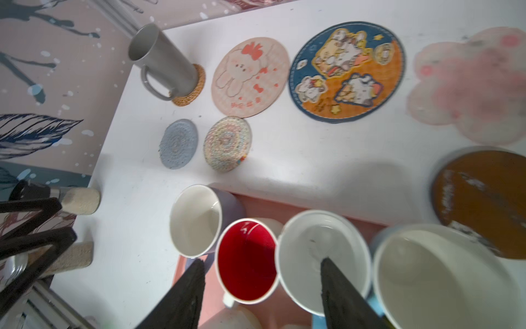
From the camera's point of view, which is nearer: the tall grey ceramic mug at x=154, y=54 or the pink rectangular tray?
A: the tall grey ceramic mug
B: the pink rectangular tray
B
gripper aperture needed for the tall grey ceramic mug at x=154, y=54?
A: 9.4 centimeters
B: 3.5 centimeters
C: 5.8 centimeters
A
